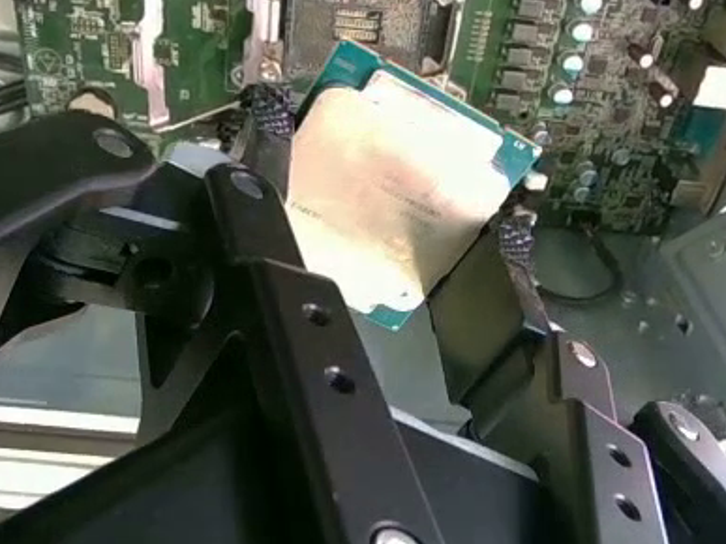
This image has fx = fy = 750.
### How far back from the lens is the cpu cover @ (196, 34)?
Roughly 12.1 inches.

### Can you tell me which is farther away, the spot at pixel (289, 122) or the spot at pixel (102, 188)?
The spot at pixel (289, 122) sits farther back.

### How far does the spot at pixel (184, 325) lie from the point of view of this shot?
That's 4.2 inches.

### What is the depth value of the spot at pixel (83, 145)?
Roughly 3.8 inches.

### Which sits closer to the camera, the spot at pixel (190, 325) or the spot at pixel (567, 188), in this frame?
The spot at pixel (190, 325).

